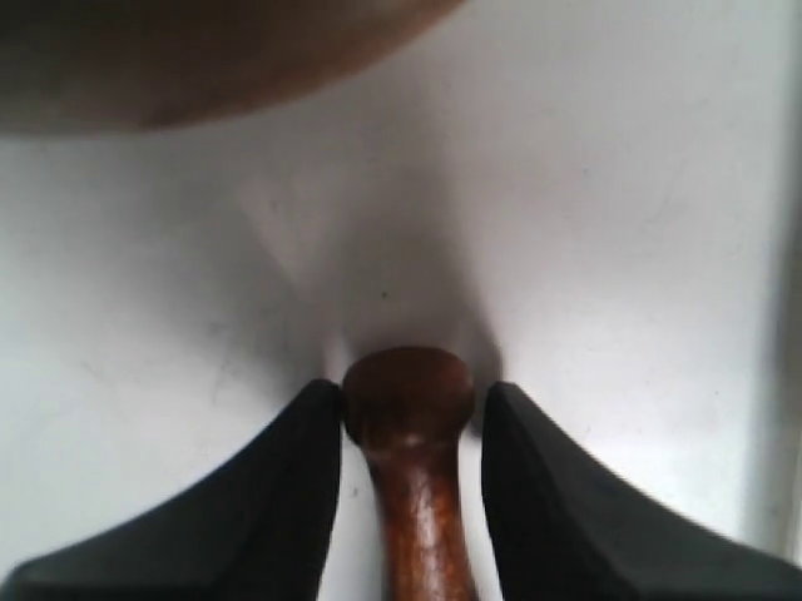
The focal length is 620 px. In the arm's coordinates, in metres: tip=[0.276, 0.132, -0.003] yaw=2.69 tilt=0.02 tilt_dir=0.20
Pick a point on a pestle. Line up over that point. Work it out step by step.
Pestle: pixel (412, 395)
Where the gripper would land: (407, 449)
Error right in the picture ≈ 0.001 m
Error up in the picture ≈ 0.015 m
Picture right, in the arm's axes = (cos(yaw), sin(yaw)) = (cos(2.69), sin(2.69)) = (-0.900, 0.436)
Picture up, in the arm's axes = (-sin(yaw), cos(yaw)) = (-0.436, -0.900)
Move = error right × picture right + error up × picture up = 0.001 × (-0.900, 0.436) + 0.015 × (-0.436, -0.900) = (-0.007, -0.013) m
Target = tip + move = (0.276, 0.132) + (-0.007, -0.013) = (0.269, 0.119) m
Distance to move = √((-0.007)² + (-0.013)²) = 0.015 m
Lined up before the move (within 0.02 m)? 0.015 < 0.02, so yes
